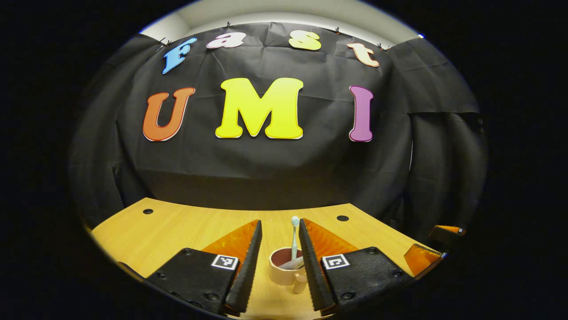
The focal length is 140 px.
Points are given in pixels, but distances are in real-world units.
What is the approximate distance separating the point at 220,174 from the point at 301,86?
1.742ft

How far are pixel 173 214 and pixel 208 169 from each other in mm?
261

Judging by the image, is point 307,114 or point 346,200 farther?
point 346,200

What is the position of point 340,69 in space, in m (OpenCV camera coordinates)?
(0.289, -0.527, 0.505)

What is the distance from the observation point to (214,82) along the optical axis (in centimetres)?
47.5

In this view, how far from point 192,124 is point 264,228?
0.532 metres

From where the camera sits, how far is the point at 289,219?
1.618 ft

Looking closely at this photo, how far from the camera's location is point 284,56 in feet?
1.618

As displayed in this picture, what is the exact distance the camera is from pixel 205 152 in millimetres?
506

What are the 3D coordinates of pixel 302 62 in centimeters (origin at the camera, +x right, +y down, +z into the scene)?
(9.9, -54.0, 50.1)

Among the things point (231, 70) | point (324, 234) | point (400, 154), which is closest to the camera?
point (324, 234)

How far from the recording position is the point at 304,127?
54.2 cm

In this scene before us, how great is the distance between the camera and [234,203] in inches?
22.01

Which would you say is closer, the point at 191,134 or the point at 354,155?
the point at 191,134

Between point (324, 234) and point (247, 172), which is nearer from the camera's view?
point (324, 234)

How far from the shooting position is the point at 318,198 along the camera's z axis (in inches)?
24.32

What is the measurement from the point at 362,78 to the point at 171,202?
118.0 cm

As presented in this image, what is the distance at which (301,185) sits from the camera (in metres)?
0.584

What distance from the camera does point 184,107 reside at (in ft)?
1.530

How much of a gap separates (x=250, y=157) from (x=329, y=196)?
40.9 centimetres

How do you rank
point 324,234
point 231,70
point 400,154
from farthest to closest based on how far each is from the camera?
1. point 400,154
2. point 231,70
3. point 324,234

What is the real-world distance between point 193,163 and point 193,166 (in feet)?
0.054

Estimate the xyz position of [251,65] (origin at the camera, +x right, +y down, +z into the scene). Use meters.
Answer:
(-0.136, -0.506, 0.485)
